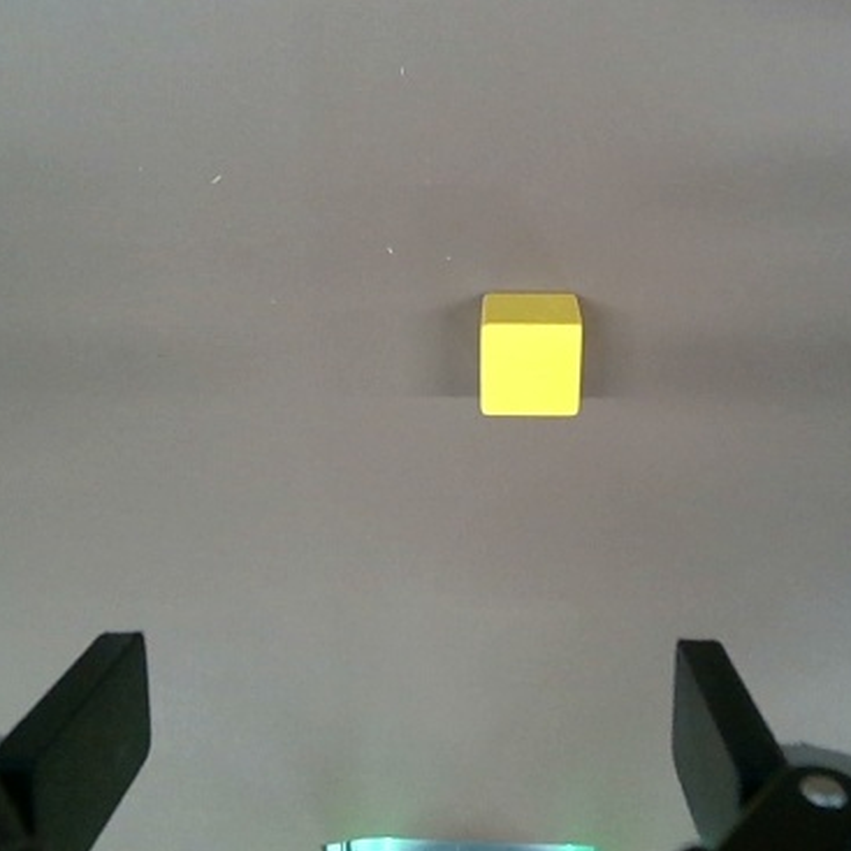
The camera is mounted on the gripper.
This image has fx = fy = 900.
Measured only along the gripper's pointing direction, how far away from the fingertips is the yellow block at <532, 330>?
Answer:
~28 cm.
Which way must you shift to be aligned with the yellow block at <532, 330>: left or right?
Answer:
Right.
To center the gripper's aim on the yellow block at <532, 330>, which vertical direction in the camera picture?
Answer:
Up.
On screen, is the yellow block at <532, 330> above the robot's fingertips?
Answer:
Yes.
